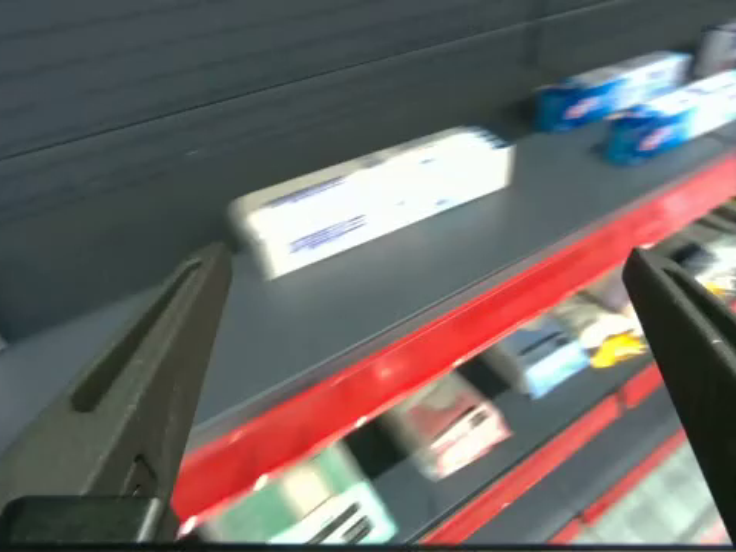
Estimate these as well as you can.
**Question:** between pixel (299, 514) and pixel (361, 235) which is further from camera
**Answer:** pixel (299, 514)

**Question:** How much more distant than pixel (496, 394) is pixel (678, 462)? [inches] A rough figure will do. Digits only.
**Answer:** 16

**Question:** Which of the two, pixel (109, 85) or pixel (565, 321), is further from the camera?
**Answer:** pixel (565, 321)

